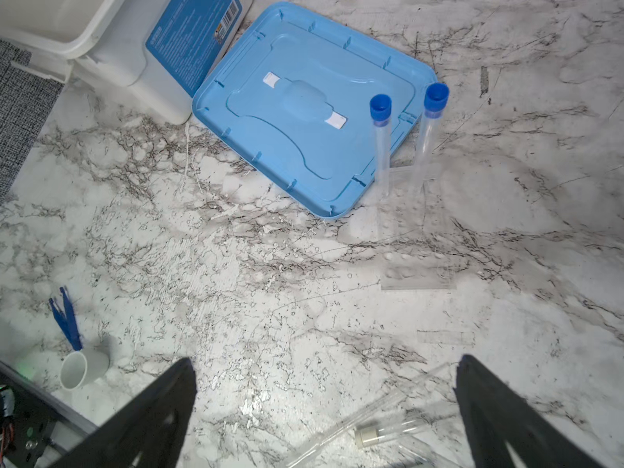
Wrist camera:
In this wrist-camera shot, is the blue lid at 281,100 to the right or the left of the small round whitish dish at 86,363?
a) right
b) left
a
With respect to the image's vertical axis, is the small round whitish dish at 86,363 displaced down or up from the blue lid?
a) down
b) up
a
